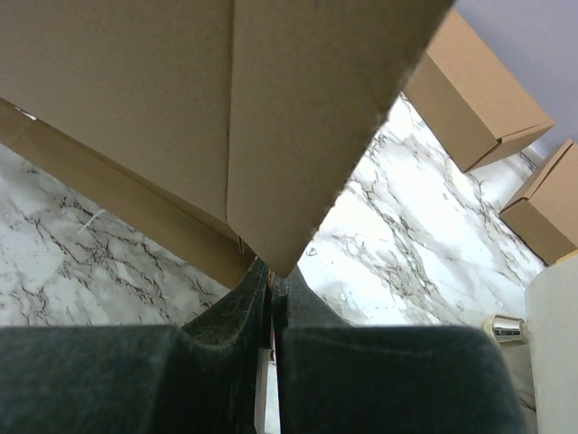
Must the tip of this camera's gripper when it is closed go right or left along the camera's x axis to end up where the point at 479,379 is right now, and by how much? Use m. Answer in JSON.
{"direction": "right", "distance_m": 0.023}

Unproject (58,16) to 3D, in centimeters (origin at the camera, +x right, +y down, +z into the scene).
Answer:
(-5.5, -4.8, 8.3)

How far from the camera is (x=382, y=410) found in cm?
2.9

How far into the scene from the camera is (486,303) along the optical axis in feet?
0.971

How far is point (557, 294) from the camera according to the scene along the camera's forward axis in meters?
0.202

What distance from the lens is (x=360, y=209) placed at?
30.7 cm

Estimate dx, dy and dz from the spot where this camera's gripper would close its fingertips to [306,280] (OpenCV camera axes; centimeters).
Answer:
(1.9, 2.8, 11.6)

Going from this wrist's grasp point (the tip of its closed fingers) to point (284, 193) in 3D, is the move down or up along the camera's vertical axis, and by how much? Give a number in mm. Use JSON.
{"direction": "up", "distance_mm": 24}

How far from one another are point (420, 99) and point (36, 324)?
0.384 meters

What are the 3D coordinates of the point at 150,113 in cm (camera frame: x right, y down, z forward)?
(-3.6, -2.7, 9.1)

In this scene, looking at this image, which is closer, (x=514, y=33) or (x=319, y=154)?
(x=319, y=154)

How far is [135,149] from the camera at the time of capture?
111 millimetres

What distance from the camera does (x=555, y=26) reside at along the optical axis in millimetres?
357

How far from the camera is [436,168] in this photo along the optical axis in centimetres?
35.3

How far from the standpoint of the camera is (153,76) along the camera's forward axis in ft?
0.257

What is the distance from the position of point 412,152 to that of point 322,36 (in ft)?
1.091

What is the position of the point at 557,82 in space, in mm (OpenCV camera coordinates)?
(287, -146, 378)

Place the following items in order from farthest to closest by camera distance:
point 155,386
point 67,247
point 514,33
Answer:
point 514,33
point 67,247
point 155,386

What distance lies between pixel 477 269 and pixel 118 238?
291 mm

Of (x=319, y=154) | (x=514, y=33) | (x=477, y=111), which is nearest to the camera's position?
(x=319, y=154)

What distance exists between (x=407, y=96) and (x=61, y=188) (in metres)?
0.342

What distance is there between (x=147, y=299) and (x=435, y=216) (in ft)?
0.825

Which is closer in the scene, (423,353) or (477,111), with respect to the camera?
(423,353)

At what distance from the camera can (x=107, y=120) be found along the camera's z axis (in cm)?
10.7

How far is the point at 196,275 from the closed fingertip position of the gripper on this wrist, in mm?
116

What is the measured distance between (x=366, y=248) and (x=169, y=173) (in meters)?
0.209
